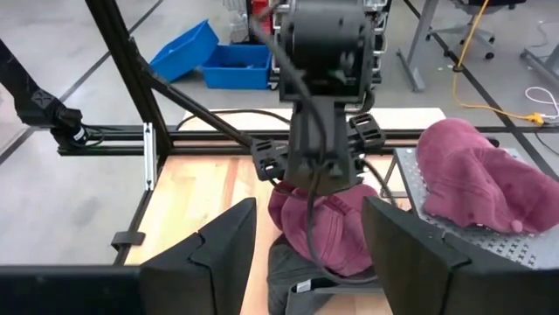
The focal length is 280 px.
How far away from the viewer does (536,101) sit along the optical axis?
2.194 meters

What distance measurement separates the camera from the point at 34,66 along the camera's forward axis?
2.807 meters

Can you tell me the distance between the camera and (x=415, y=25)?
321.3 cm

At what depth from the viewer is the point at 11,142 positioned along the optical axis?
206.8 centimetres

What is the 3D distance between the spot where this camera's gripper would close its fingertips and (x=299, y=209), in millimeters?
368

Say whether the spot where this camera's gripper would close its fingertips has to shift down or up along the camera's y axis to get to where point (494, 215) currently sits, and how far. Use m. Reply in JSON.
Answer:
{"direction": "down", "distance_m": 0.057}

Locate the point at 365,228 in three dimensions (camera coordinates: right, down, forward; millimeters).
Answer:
(31, 25, 101)

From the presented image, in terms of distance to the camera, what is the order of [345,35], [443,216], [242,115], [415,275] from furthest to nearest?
1. [242,115]
2. [443,216]
3. [345,35]
4. [415,275]

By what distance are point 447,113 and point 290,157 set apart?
229.8cm

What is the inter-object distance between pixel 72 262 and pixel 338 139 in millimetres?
1692

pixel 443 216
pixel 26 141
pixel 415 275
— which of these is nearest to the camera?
pixel 415 275

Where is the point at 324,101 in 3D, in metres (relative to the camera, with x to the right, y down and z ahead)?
(0.039, -0.051, 0.252)

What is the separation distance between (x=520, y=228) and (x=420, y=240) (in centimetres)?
42.8

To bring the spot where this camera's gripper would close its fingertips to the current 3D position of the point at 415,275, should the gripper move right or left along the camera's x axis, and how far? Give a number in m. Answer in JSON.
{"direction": "right", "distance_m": 0.023}

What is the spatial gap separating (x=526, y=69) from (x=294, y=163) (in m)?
3.277

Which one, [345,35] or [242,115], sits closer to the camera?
[345,35]

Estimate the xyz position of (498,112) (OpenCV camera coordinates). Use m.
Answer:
(1.661, -0.356, 2.121)

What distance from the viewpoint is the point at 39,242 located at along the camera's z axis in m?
1.488

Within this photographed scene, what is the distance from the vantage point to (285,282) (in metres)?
0.456

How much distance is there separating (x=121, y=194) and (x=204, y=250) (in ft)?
6.234

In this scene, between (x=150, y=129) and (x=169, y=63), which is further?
(x=169, y=63)

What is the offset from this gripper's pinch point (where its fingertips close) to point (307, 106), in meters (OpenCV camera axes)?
(0.013, -0.065, 0.142)

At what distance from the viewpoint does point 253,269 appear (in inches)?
20.13

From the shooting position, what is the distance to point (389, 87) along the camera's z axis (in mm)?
2388

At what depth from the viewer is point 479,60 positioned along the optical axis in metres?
2.658

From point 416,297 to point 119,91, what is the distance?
286.1cm
